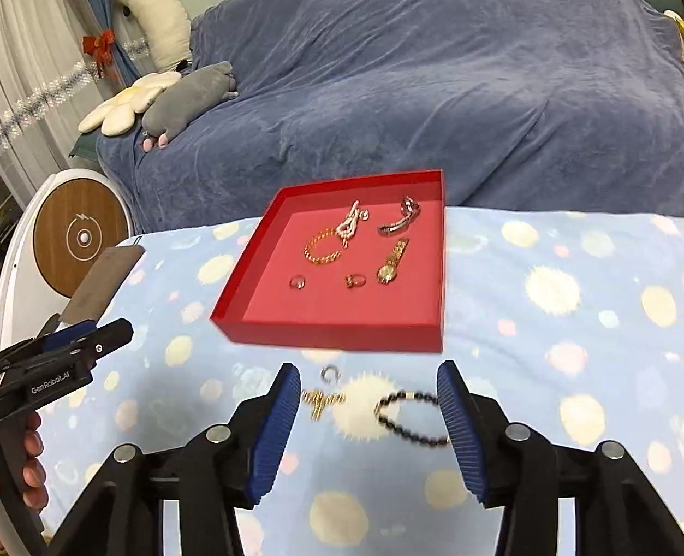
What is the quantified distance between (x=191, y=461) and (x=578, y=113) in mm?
914

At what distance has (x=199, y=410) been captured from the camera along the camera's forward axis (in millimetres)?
324

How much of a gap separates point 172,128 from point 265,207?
20.34 inches

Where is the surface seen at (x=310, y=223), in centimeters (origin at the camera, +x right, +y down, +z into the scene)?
(-4.7, -8.0, 49.0)

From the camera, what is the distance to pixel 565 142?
63.4 cm

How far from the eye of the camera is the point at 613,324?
254 millimetres

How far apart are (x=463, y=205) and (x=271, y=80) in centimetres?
90.0

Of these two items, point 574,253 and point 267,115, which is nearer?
point 574,253

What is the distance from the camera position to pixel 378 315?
34.6cm

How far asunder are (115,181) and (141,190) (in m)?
0.139

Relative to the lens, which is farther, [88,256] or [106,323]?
[88,256]

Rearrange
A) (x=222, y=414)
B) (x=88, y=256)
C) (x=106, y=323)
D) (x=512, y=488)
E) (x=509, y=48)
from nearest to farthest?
(x=512, y=488), (x=222, y=414), (x=106, y=323), (x=509, y=48), (x=88, y=256)

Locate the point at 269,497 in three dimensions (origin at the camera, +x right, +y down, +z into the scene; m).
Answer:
(-0.067, 0.192, 0.246)

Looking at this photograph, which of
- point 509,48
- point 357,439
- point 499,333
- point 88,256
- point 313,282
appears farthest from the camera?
point 88,256

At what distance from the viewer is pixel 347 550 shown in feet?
0.654

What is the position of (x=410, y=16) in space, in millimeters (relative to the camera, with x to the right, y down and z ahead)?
(212, -893, 872)

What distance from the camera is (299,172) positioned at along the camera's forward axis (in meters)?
0.916

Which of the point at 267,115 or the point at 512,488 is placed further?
the point at 267,115

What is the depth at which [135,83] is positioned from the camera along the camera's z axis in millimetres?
1171

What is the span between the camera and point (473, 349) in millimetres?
291

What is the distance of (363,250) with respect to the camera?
42.0 centimetres

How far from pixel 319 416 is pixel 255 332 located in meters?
0.110

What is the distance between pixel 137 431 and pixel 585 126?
1.035m
